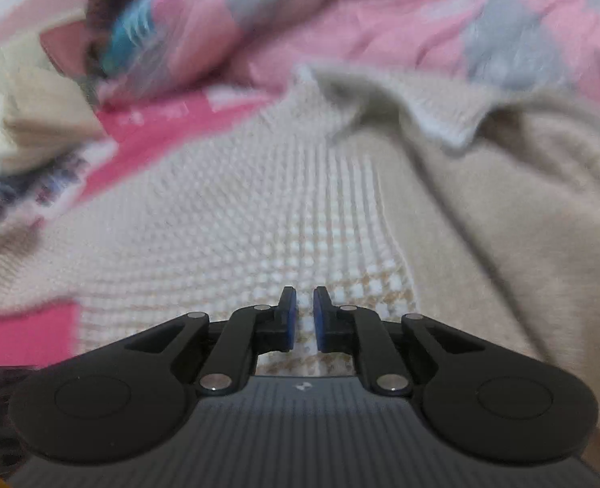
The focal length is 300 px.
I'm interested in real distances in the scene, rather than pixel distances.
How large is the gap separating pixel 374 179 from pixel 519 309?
0.541ft

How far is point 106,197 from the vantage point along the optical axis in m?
0.300

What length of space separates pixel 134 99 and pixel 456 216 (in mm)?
645

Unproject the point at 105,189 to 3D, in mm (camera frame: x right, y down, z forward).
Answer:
(-243, -63, 311)

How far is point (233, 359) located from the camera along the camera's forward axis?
0.067 m

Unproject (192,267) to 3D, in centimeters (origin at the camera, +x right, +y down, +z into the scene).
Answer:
(-8.3, 1.9, 22.3)

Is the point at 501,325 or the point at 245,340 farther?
the point at 501,325

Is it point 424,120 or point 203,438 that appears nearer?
point 203,438

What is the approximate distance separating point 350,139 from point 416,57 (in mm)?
144

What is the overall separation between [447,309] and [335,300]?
0.239 feet

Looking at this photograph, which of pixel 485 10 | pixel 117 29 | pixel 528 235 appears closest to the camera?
pixel 528 235

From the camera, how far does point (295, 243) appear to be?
22.5cm

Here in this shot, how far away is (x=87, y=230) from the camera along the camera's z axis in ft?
0.885

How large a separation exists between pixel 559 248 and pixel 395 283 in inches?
4.29

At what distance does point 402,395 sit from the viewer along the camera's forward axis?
56 mm

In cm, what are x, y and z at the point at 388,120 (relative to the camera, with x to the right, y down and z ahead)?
(9.2, -12.7, 28.3)

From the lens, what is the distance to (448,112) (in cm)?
22.5

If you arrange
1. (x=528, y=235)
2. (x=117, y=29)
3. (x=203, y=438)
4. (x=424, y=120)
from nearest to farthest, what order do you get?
(x=203, y=438), (x=528, y=235), (x=424, y=120), (x=117, y=29)

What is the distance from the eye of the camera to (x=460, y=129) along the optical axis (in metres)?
0.212

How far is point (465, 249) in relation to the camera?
185 millimetres

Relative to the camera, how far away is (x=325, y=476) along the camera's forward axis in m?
0.037

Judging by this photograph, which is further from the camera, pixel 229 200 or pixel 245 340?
pixel 229 200

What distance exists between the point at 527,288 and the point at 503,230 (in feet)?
0.136
